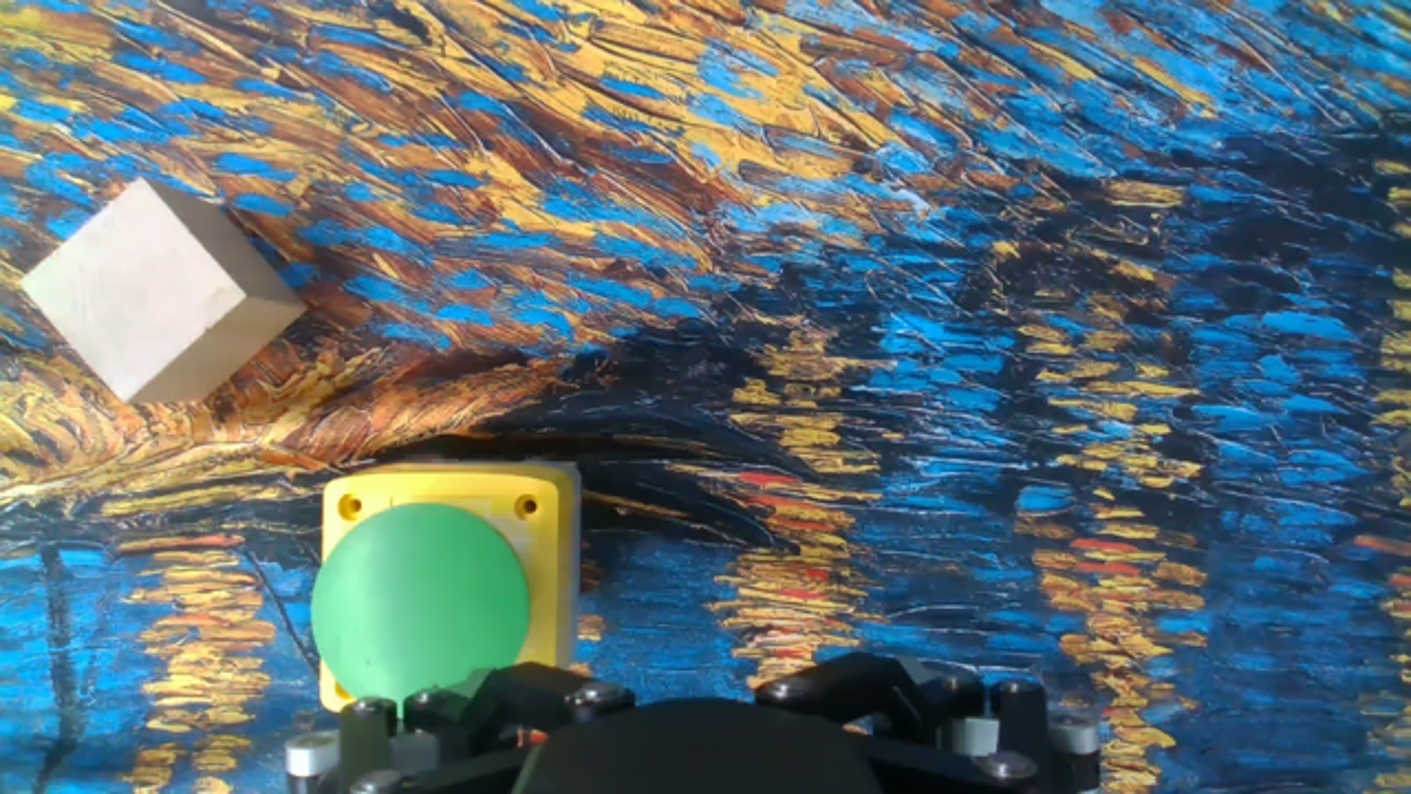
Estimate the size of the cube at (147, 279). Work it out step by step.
Actual span ≈ 7.6 cm
Edge pixels: (93, 216), (229, 373)
Span in the image = √((229 - 93)² + (373 - 216)²) = 208 px
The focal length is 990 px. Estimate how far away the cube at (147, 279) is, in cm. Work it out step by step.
Distance = focal length × actual span / span in the image = 990 × 7.6 / 208 = 36.2 cm
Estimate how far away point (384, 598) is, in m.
0.276
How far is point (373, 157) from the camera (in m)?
0.422
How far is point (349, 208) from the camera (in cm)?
42.1
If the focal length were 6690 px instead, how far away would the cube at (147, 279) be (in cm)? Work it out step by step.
Distance = focal length × actual span / span in the image = 6690 × 7.6 / 208 = 244.4 cm
